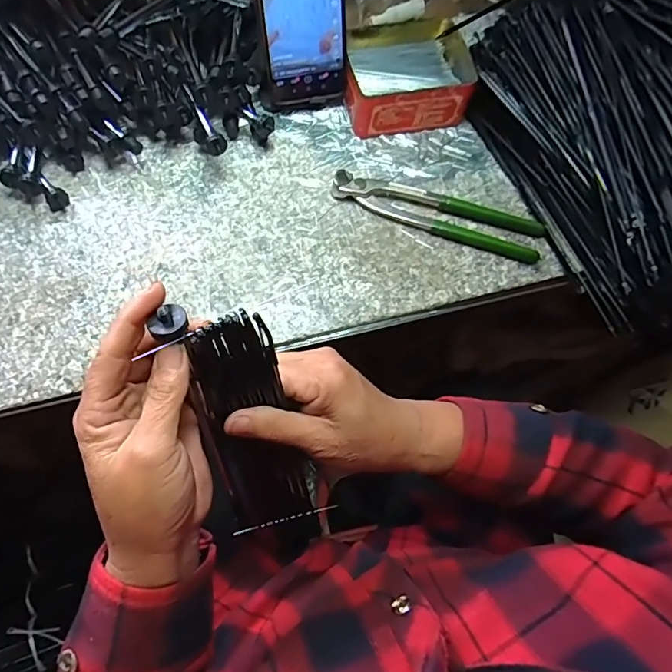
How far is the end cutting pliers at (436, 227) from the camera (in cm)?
43.7
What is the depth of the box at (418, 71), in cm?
48.3
